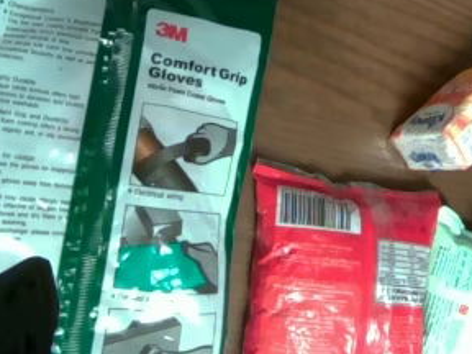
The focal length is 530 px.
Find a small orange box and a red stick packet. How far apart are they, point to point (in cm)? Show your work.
Small orange box: at (471, 113), depth ≈ 27.7 cm
Red stick packet: at (331, 343), depth ≈ 25.9 cm
Difference in the image plane ≈ 13.4 cm
Depth difference = 27.7 - 25.9 = 1.8 cm
Total distance = sqrt(difference in the image plane^2 + depth difference^2) = sqrt(13.4^2 + 1.8^2) = 13.5 cm
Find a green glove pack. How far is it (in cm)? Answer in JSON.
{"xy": [120, 31], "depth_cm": 25.3}
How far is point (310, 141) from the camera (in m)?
0.300
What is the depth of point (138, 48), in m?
0.255
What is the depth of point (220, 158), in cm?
26.6
